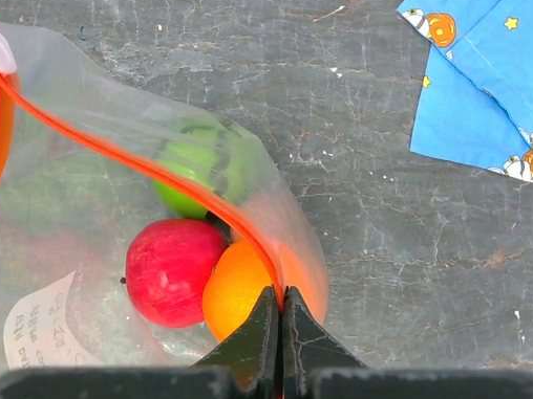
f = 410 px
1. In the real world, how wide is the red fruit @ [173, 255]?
0.058 m
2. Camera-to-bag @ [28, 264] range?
0.350 m
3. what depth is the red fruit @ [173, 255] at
0.265 m
